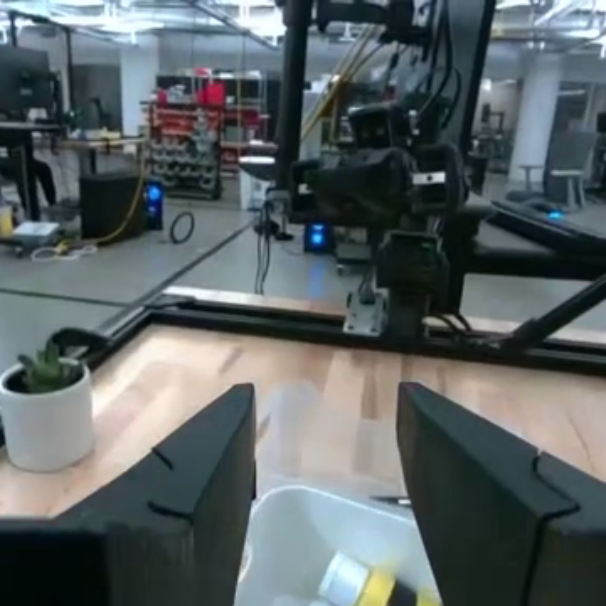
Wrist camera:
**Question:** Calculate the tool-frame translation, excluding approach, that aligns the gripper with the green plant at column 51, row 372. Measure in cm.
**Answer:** It's 20.5 cm left and 15.4 cm down.

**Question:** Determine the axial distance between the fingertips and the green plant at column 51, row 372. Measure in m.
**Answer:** Close to 0.318 m.

